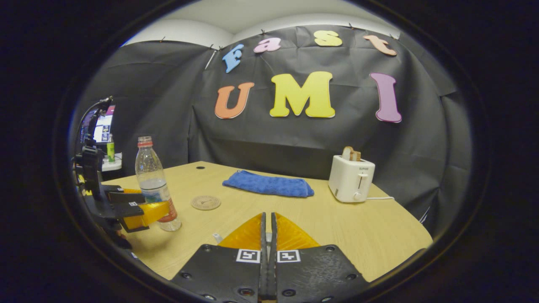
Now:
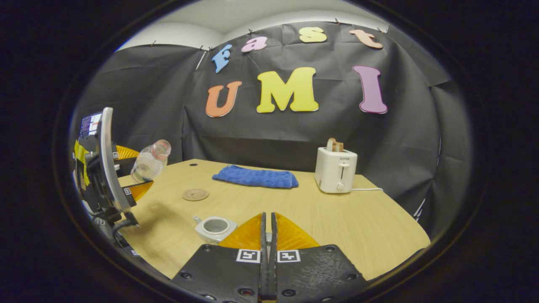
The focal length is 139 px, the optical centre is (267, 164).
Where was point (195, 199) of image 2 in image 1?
[206, 208]
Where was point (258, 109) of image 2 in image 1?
[271, 113]
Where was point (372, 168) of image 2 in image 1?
[383, 177]
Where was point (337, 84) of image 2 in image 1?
[354, 90]
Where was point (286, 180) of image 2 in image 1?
[301, 188]
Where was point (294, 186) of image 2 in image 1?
[310, 195]
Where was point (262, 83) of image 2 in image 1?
[277, 85]
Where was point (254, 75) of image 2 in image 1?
[268, 77]
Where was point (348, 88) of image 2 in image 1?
[364, 95]
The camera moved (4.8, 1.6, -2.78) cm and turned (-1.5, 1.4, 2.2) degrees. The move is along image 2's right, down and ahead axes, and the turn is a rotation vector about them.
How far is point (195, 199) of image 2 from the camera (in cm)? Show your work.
Same point in image 1: (206, 208)
Lens distortion: too large to triangulate
Estimated depth: about 37.8 cm
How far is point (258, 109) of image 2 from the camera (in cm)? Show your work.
Same point in image 1: (271, 113)
Lens distortion: too large to triangulate
Estimated depth: about 80.9 cm
